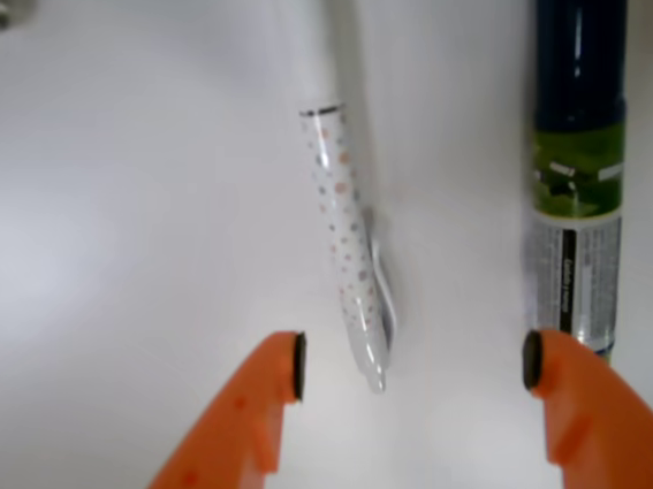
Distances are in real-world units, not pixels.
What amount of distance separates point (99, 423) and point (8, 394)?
0.97 inches

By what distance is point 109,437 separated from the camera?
121 millimetres

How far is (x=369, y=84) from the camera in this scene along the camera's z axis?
89mm

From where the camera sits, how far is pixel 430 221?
106 millimetres

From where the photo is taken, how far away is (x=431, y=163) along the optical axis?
9.9 cm

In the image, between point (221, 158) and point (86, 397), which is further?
point (86, 397)

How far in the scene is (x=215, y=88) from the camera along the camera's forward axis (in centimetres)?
8.4

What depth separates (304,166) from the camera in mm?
95

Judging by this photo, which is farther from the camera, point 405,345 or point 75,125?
point 405,345

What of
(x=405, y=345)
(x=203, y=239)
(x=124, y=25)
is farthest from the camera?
(x=405, y=345)

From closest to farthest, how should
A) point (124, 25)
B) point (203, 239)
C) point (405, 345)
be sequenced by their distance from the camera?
point (124, 25) < point (203, 239) < point (405, 345)

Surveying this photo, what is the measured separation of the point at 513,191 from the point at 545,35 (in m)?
0.039

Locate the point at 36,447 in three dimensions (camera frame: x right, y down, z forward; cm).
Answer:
(-8.5, 5.9, 11.8)

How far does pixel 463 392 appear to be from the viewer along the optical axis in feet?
0.454

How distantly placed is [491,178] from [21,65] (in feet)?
0.352

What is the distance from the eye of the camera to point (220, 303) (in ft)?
0.350

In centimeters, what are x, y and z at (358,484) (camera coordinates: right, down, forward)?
(1.3, 9.3, 15.2)

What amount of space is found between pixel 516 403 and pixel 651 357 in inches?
2.27

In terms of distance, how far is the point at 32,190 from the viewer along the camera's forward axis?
8.7cm

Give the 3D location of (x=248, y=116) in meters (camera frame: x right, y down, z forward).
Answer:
(-0.017, -0.028, 0.088)

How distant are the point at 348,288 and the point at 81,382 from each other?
77mm

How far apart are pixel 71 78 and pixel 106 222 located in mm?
30

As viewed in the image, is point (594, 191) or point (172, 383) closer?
point (594, 191)
